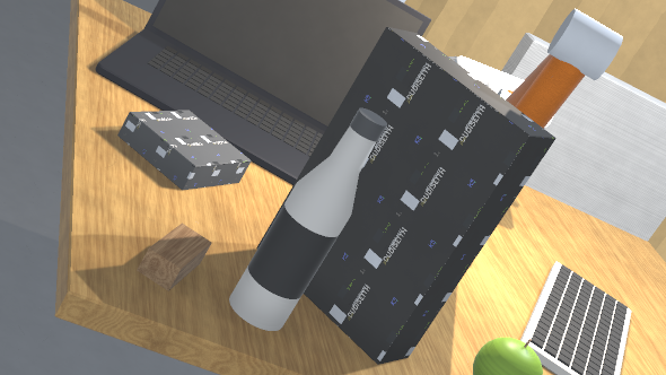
- camera range gap the laptop at pixel [259, 43] over the block at pixel [174, 256]: 59 cm
- farthest of the box at pixel [184, 148] and the spot at pixel [481, 144]: the box at pixel [184, 148]
- line length the laptop at pixel [259, 43] to the block at pixel [174, 256]: 65 cm
